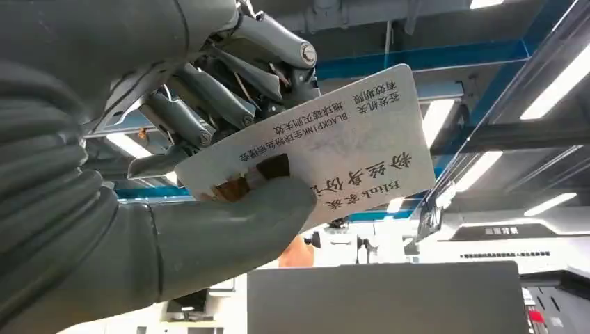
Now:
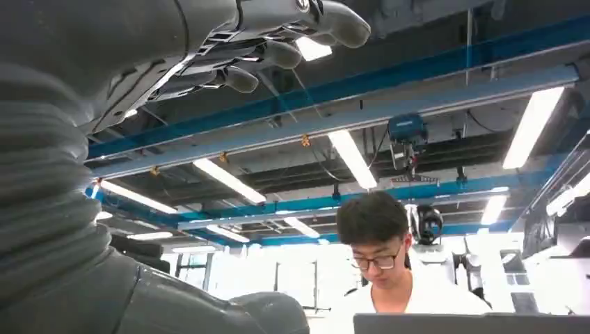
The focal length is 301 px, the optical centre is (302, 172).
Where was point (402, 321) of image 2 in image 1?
[282, 273]
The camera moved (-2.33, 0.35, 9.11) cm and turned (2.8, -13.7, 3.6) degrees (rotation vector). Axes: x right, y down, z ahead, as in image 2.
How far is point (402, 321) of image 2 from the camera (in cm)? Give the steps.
Match in image 1: (282, 273)
Lens distortion: small
Corrected for the turn = (282, 273) rotated by (-2.8, 13.7, -3.6) degrees = (362, 290)
Shift in x = 362 - 402 = -40 px
Pixels from centre = 362 - 302 = 60 px
Depth = (focal length · move right - pixels from centre · move ahead) / shift = (301 · (-2.33) - 60 · 9.11) / (-40) = (-701.33 - 546.6) / (-40) = -1247.93 / (-40) = 31.2 cm
